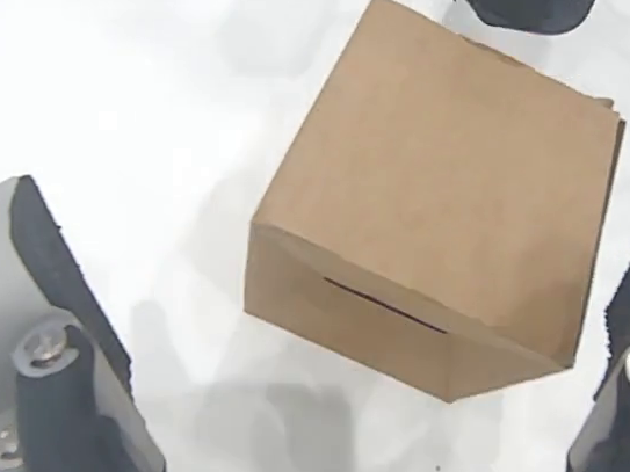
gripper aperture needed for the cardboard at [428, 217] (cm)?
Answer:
8.1 cm, roughly.
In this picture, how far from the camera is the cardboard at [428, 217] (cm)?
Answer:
13.3 cm, roughly.
